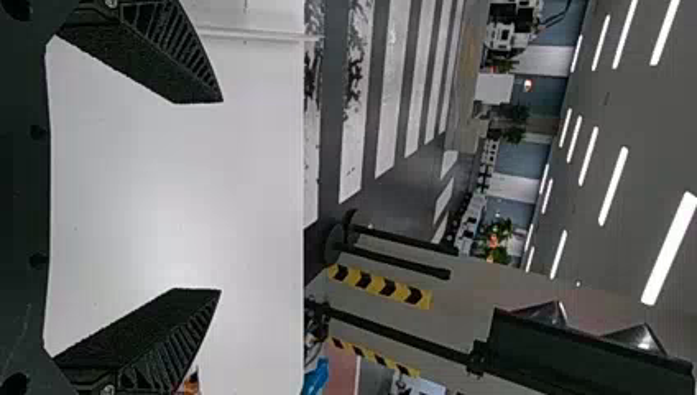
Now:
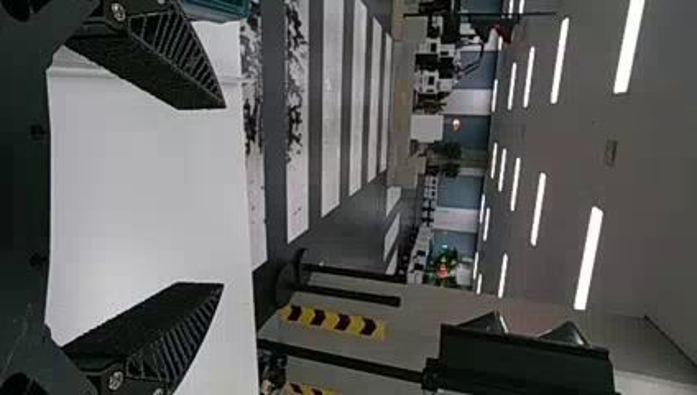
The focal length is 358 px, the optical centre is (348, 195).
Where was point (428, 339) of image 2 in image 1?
[477, 317]
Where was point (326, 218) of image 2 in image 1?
[379, 179]
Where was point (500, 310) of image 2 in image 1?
[560, 296]
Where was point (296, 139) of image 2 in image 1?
[355, 96]
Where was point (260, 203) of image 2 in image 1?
[314, 162]
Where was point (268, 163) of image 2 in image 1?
[325, 121]
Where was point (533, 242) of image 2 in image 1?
[601, 222]
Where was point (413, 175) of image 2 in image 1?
[473, 138]
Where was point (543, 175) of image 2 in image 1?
[624, 149]
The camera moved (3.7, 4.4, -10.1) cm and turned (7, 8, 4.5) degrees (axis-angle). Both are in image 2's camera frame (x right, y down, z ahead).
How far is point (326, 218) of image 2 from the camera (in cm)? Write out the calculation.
Same point in image 1: (379, 179)
Lens distortion: small
With the camera's turn undone = (379, 179) rotated by (-7, -8, -4.5) degrees = (329, 222)
Disparity in y = 222 - 218 = 4 px, too small to triangulate
Depth by eye ≈ 356.4 cm
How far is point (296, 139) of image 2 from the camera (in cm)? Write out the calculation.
Same point in image 1: (355, 96)
Lens distortion: small
With the camera's turn undone = (355, 96) rotated by (-7, -8, -4.5) degrees = (299, 143)
Disparity in y = 143 - 139 = 4 px, too small to triangulate
Depth by eye ≈ 272.1 cm
